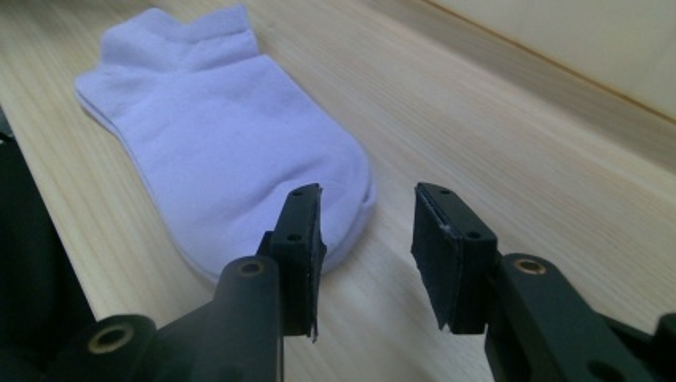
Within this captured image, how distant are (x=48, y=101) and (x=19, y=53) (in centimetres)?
6.0

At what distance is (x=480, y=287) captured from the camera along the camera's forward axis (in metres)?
0.07

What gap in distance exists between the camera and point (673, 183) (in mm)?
137

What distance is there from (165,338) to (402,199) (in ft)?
0.34

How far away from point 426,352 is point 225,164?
108 millimetres

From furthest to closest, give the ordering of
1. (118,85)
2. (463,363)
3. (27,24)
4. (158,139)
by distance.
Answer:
(27,24) > (118,85) > (158,139) > (463,363)

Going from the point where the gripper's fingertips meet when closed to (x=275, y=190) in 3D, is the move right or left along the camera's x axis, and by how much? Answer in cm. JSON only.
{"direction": "left", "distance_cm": 3.4}

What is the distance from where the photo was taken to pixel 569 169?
144 millimetres

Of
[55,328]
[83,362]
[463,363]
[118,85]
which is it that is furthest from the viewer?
[55,328]

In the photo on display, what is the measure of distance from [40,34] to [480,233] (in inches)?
11.81

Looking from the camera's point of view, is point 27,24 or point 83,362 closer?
point 83,362

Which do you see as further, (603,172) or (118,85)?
(118,85)

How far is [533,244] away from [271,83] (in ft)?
0.45

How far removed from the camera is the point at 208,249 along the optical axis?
5.12 inches

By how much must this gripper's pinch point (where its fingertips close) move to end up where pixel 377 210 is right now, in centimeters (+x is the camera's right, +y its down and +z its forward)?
(0.7, 0.2, 2.9)

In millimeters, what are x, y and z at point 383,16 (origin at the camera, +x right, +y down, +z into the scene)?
(28, -106, 210)

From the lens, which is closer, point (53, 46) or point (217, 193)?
point (217, 193)

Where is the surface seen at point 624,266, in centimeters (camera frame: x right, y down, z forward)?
(10.2, 2.7, 12.2)

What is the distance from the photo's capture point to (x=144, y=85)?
0.18 metres

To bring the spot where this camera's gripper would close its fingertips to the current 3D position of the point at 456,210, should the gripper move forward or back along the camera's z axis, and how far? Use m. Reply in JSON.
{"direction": "back", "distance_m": 0.031}

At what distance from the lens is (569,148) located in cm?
14.9

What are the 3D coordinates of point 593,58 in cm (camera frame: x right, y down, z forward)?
(11.7, -6.1, 15.7)

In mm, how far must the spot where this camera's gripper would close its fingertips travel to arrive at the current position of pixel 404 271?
32

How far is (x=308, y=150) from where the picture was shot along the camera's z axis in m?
0.15

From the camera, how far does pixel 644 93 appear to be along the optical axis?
151 mm

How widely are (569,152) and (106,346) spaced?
0.17m

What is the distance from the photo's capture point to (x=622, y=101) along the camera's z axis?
160 millimetres
